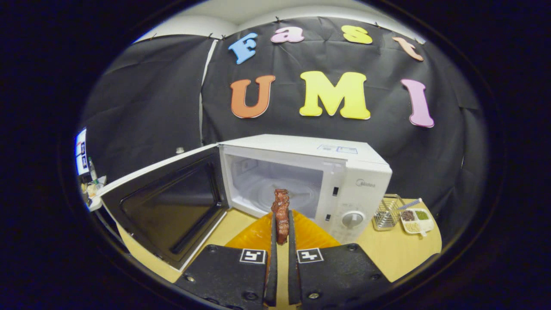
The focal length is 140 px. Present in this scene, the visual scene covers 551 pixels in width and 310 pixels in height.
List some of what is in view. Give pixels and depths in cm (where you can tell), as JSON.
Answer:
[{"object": "food", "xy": [281, 212], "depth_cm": 13.0}, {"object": "wire basket", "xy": [386, 212]}, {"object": "compartment tray", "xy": [415, 220]}]

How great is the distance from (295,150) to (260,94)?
54.6 cm

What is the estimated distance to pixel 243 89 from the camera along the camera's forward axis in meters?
0.711

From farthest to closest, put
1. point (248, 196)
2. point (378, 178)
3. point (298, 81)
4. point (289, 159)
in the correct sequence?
1. point (298, 81)
2. point (248, 196)
3. point (289, 159)
4. point (378, 178)

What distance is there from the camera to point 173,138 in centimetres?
77.9

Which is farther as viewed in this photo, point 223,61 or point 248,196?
point 223,61

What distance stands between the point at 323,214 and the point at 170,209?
0.334 metres

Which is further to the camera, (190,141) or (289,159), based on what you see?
(190,141)

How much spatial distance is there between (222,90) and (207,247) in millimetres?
971

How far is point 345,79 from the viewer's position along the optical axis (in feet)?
1.668

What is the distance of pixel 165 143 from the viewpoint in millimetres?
772

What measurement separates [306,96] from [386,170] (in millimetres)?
561

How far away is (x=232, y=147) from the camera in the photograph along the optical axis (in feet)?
1.241

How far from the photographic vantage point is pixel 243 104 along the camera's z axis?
733mm

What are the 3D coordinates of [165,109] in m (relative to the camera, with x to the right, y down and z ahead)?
(-0.871, -0.422, 0.736)

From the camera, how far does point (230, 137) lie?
2.693 feet

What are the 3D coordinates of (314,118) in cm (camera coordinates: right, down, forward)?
(17.3, -21.4, 62.1)

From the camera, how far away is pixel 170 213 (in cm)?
19.8
